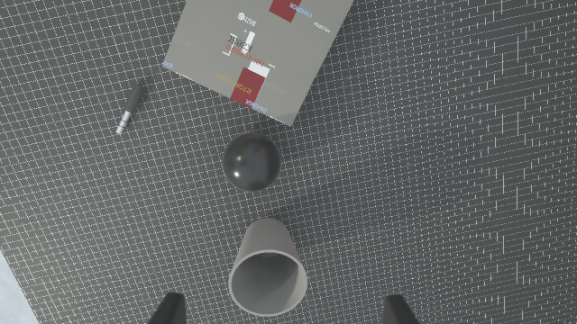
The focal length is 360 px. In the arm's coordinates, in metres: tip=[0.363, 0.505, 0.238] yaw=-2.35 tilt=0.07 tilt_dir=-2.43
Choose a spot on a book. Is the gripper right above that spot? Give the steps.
Book: pixel (256, 49)
Going straight down, the gripper lands at: (268, 124)
Error right in the image ≈ -0.012 m
Error up in the image ≈ 0.086 m
Image right, in the arm's axes = (cos(yaw), sin(yaw)) = (cos(-2.35), sin(-2.35)) = (-0.703, -0.711)
Image up, in the arm's axes = (-sin(yaw), cos(yaw)) = (0.711, -0.703)
Move = error right × image right + error up × image up = -0.012 × (-0.703, -0.711) + 0.086 × (0.711, -0.703) = (0.070, -0.052) m
Goal = tip + move = (0.363, 0.505) + (0.070, -0.052) = (0.433, 0.453) m
Length of the move = √(0.070² + (-0.052)²) = 0.087 m
Lined up (within 0.02 m)? 0.087 ≥ 0.02, so no
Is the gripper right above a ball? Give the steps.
Ball: pixel (251, 162)
Going straight down, the gripper lands at: (268, 124)
Error right in the image ≈ -0.019 m
Error up in the image ≈ -0.025 m
Image right, in the arm's axes = (cos(yaw), sin(yaw)) = (cos(-2.35), sin(-2.35)) = (-0.703, -0.711)
Image up, in the arm's axes = (-sin(yaw), cos(yaw)) = (0.711, -0.703)
Move = error right × image right + error up × image up = -0.019 × (-0.703, -0.711) + (-0.025) × (0.711, -0.703) = (-0.004, 0.031) m
Goal = tip + move = (0.363, 0.505) + (-0.004, 0.031) = (0.359, 0.536) m
Length of the move = √((-0.004)² + 0.031²) = 0.031 m
Lined up (within 0.02 m)? 0.031 ≥ 0.02, so no
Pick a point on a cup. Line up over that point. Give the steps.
Cup: pixel (267, 272)
Going straight down, the gripper lands at: (268, 124)
Error right in the image ≈ -0.004 m
Error up in the image ≈ -0.181 m
Image right, in the arm's axes = (cos(yaw), sin(yaw)) = (cos(-2.35), sin(-2.35)) = (-0.703, -0.711)
Image up, in the arm's axes = (-sin(yaw), cos(yaw)) = (0.711, -0.703)
Move = error right × image right + error up × image up = -0.004 × (-0.703, -0.711) + (-0.181) × (0.711, -0.703) = (-0.126, 0.130) m
Goal = tip + move = (0.363, 0.505) + (-0.126, 0.130) = (0.237, 0.635) m
Length of the move = √((-0.126)² + 0.130²) = 0.181 m
Lined up to begin with (within 0.02 m)? 0.181 ≥ 0.02, so no
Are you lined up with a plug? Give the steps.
Plug: pixel (131, 105)
Going straight down, the gripper lands at: (268, 124)
Error right in the image ≈ -0.150 m
Error up in the image ≈ 0.024 m
Image right, in the arm's axes = (cos(yaw), sin(yaw)) = (cos(-2.35), sin(-2.35)) = (-0.703, -0.711)
Image up, in the arm's axes = (-sin(yaw), cos(yaw)) = (0.711, -0.703)
Move = error right × image right + error up × image up = -0.150 × (-0.703, -0.711) + 0.024 × (0.711, -0.703) = (0.123, 0.090) m
Goal = tip + move = (0.363, 0.505) + (0.123, 0.090) = (0.486, 0.595) m
Length of the move = √(0.123² + 0.090²) = 0.152 m
Lined up (within 0.02 m)? 0.152 ≥ 0.02, so no
